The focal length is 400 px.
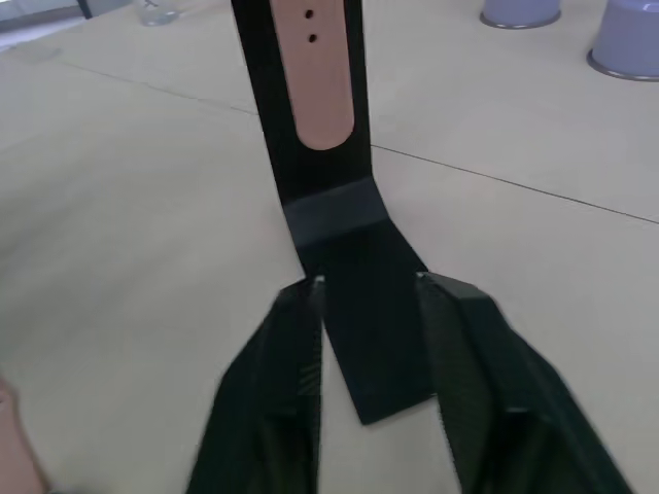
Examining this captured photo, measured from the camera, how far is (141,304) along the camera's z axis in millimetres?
195

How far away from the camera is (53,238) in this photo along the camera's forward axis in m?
0.240

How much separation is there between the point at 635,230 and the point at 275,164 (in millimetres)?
174

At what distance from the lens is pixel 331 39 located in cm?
15.7

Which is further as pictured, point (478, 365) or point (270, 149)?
point (270, 149)

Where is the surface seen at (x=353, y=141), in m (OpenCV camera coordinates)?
(0.012, -0.052, 0.199)

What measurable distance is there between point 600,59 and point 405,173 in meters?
0.205

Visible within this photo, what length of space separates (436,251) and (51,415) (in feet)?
0.582

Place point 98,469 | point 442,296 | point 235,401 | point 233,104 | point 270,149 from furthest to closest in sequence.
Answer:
point 233,104
point 270,149
point 98,469
point 442,296
point 235,401

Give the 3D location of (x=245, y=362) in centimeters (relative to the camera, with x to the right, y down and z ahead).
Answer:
(-1.4, 2.0, 7.0)

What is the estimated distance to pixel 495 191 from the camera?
223mm

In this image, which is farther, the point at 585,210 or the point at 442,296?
the point at 585,210

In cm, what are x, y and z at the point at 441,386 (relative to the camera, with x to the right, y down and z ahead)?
(2.3, 2.9, 8.4)

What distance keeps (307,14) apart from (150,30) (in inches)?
19.79

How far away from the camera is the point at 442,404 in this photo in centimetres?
8.4

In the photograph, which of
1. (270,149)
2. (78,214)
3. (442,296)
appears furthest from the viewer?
(78,214)

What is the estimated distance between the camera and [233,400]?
6.3 centimetres

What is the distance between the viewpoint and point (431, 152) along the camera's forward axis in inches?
10.10

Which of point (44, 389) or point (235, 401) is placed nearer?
point (235, 401)

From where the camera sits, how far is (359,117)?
19.1 centimetres

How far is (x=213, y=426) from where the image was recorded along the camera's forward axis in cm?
6.0

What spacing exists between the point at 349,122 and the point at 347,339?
0.098 metres

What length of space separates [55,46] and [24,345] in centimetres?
52.6
